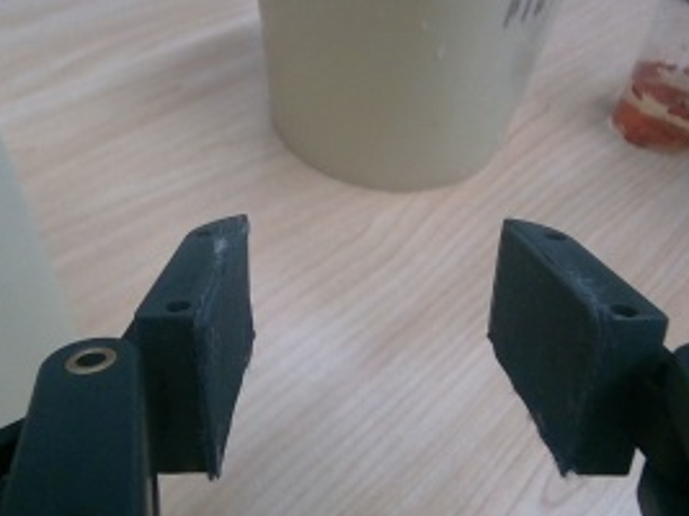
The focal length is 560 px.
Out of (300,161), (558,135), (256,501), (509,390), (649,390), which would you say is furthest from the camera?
(558,135)

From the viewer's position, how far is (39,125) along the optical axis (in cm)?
29.6

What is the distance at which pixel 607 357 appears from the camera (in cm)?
7.2

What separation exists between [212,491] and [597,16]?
1.402 feet

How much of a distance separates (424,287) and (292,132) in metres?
0.11

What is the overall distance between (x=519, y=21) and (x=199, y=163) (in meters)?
0.16

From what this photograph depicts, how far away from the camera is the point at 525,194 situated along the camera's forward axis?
291 millimetres

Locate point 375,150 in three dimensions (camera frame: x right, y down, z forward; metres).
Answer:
(0.014, -0.051, 0.266)

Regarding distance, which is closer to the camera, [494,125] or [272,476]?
[272,476]

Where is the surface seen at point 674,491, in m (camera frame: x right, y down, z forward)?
(0.039, 0.028, 0.068)

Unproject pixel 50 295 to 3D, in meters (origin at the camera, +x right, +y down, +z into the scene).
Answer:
(-0.087, 0.011, 0.162)

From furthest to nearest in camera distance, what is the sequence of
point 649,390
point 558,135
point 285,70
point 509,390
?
point 558,135 > point 285,70 > point 509,390 > point 649,390

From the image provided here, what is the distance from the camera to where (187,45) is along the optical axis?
1.178 feet

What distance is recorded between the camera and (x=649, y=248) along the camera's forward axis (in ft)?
0.90

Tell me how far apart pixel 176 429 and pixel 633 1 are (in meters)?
0.51

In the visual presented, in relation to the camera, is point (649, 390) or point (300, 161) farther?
point (300, 161)

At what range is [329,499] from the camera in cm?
18.7

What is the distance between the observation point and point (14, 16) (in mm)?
367

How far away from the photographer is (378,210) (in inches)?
10.83

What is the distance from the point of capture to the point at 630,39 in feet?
1.33

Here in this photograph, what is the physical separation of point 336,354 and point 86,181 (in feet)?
0.51

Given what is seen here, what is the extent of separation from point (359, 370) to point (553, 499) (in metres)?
0.08

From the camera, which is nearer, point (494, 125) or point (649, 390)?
point (649, 390)
